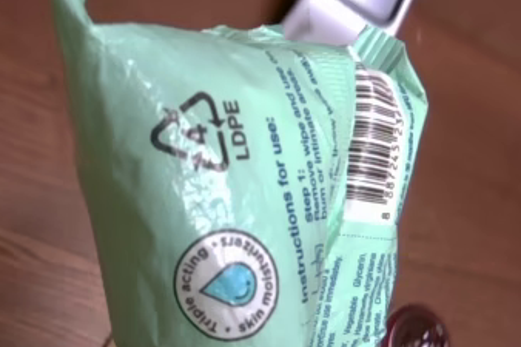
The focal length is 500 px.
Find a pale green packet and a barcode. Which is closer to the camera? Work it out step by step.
Pale green packet: pixel (250, 128), depth: about 7.1 cm
Barcode: pixel (381, 125), depth: about 10.1 cm
Compare the depths: 7.1 < 10.1
Closer to the camera: pale green packet
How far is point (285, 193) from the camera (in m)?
0.07
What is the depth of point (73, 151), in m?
0.37
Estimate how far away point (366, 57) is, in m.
0.10
